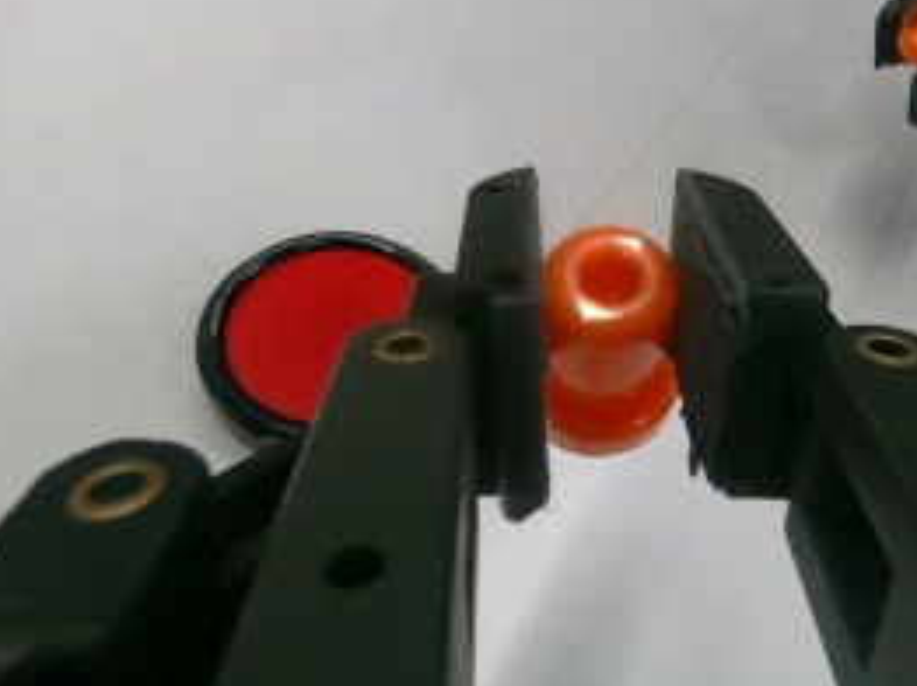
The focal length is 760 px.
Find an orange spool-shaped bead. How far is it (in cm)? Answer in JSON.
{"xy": [607, 271], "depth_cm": 10.4}
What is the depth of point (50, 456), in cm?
17.3
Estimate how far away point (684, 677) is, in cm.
17.0
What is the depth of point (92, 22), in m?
0.268
